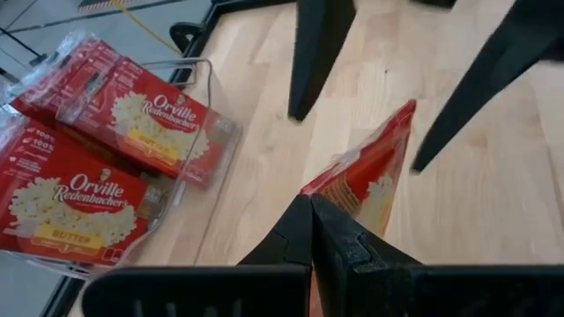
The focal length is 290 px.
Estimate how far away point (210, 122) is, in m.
0.377
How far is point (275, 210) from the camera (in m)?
0.324
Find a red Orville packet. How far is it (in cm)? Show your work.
Pixel: (79, 208)
Edges: (61, 258), (82, 148)
Size in pixels = √((82 - 61)² + (258 - 148)²) = 112 px
Real size ≈ 11.3 cm
Depth = focal length × real size / size in pixels = 290 × 11.3 / 112 = 29.3 cm
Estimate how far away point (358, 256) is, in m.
0.061
